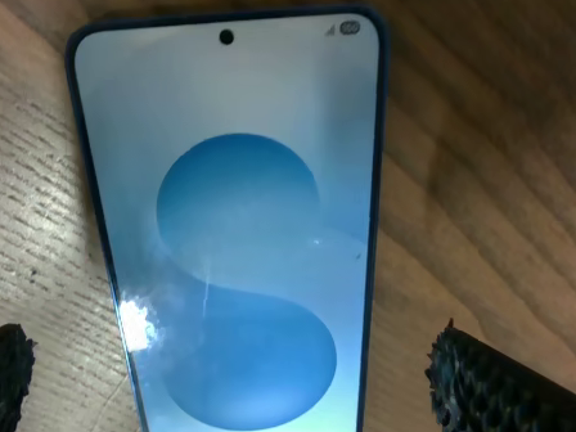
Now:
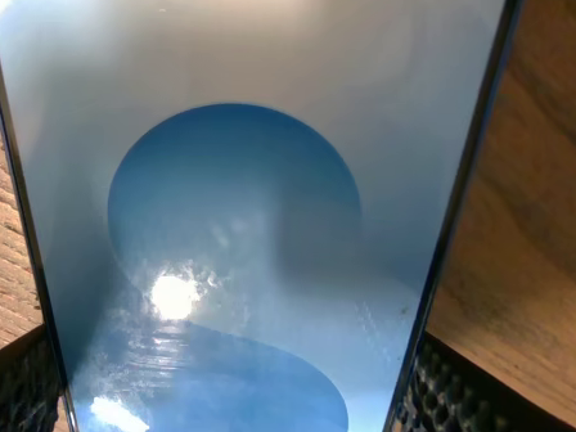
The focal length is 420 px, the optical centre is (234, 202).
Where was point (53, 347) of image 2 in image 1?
on the gripper
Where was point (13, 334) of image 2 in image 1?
[11, 303]
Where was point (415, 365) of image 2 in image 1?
on the gripper
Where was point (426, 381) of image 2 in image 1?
on the gripper
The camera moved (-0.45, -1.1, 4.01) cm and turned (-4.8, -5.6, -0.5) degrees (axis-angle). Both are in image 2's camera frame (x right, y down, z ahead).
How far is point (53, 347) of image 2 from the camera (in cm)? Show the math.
In image 1: it moves with the camera, so can't triangulate
Depth ≈ 8.8 cm
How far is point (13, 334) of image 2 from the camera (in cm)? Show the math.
In image 1: (11, 303)
Lens distortion: small
With the camera's turn undone = (11, 303) rotated by (4.8, 5.6, 0.5) degrees = (64, 261)
Shift in y = 261 − 334 = -73 px
Pixels from centre = 261 − 202 = 59 px
Depth = (focal length × move down − pixels from centre × move ahead) ÷ shift = (420 × (-1.1) − 59 × 4.01) ÷ (-73) = (-462 − 236.59) ÷ (-73) = -698.59 ÷ (-73) = 9.6 cm
